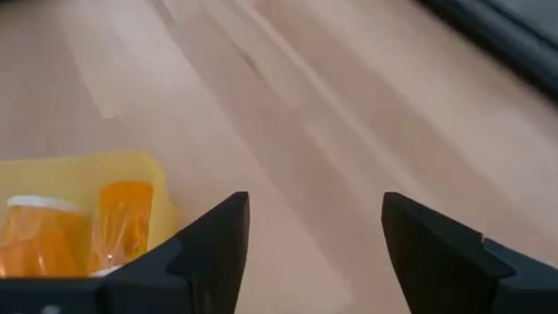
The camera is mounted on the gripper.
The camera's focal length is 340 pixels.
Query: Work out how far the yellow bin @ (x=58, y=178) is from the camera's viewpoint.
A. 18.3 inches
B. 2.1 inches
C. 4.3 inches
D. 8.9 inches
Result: D.
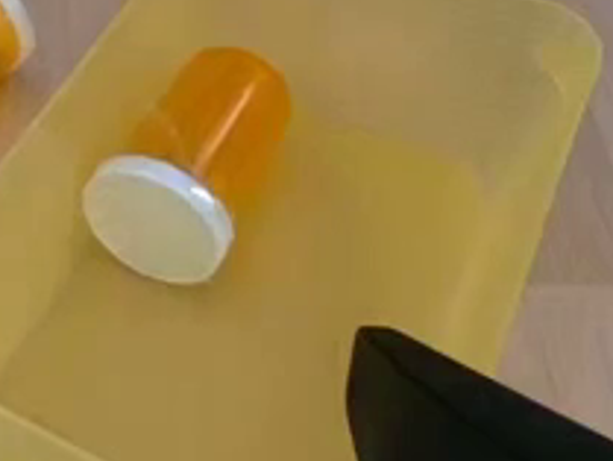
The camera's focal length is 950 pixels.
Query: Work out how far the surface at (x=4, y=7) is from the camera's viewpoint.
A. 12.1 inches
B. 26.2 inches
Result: A.
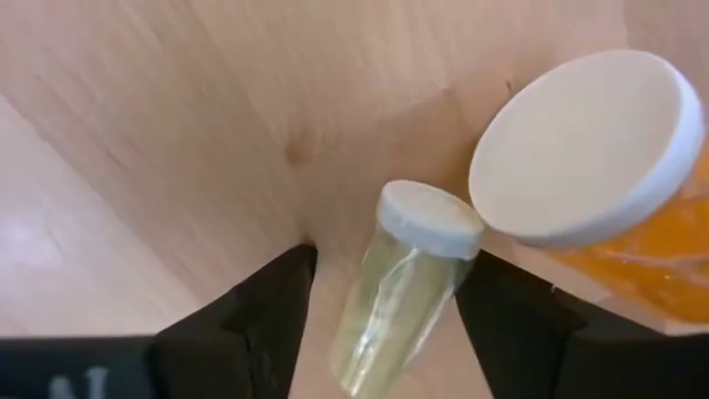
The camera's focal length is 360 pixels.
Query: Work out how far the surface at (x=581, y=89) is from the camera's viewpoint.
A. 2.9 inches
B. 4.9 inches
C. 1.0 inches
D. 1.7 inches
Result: A.
